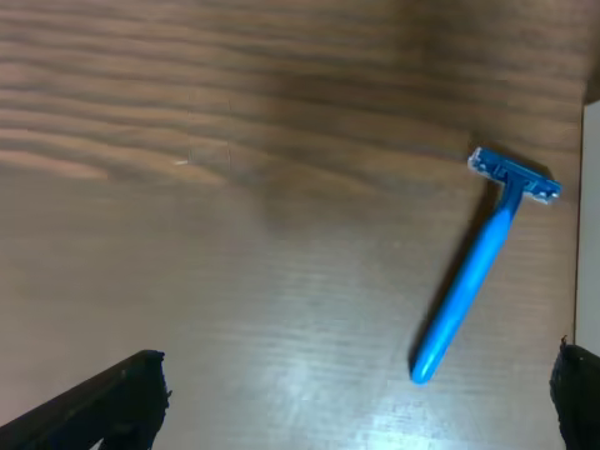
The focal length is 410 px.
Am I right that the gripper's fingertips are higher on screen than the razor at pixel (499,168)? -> no
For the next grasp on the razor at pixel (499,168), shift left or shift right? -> right
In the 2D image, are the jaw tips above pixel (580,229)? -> no
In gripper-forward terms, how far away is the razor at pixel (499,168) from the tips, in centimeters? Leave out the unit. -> 10.8
